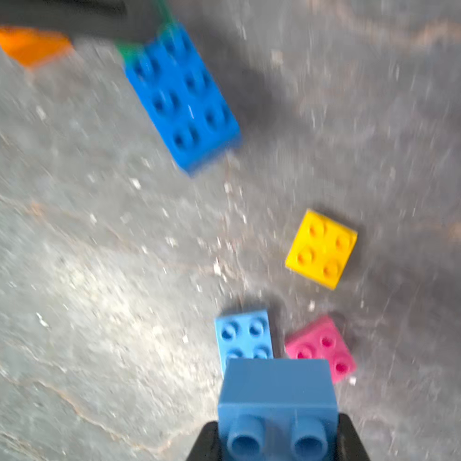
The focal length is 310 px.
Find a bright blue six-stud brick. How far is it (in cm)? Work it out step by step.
Location: (166, 72)
Edge pixels: (150, 116), (213, 80)
Span in pixels = √((213 - 150)² + (116 - 80)²) = 73 px
Actual span ≈ 3.1 cm
Distance = focal length · actual span / span in pixels = 310 · 3.1 / 73 = 13.2 cm
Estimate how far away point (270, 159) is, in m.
0.195
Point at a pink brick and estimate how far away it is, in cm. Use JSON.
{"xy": [318, 343], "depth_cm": 18.2}
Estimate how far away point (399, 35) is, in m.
0.189
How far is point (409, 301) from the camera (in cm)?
20.0
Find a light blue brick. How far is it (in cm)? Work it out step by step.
Location: (244, 329)
Edge pixels: (218, 346), (271, 337)
Span in pixels = √((271 - 218)² + (346 - 337)²) = 54 px
Actual span ≈ 3.1 cm
Distance = focal length · actual span / span in pixels = 310 · 3.1 / 54 = 17.8 cm
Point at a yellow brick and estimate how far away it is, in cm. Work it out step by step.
Location: (324, 242)
Edge pixels: (308, 277), (333, 221)
Span in pixels = √((333 - 308)² + (277 - 221)²) = 61 px
Actual span ≈ 3.3 cm
Distance = focal length · actual span / span in pixels = 310 · 3.3 / 61 = 16.8 cm
